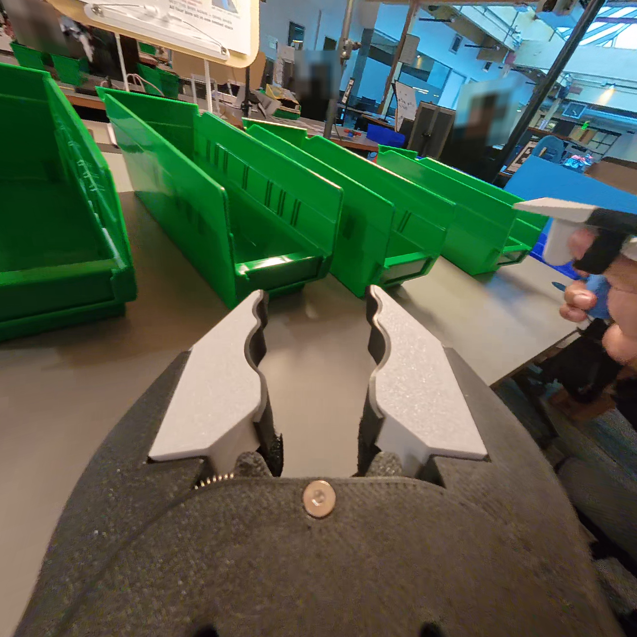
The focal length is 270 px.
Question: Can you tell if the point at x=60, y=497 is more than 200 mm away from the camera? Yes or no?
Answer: no

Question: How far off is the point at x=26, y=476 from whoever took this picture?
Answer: 121 mm

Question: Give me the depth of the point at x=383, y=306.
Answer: 115 mm

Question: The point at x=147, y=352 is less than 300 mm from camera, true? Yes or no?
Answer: yes

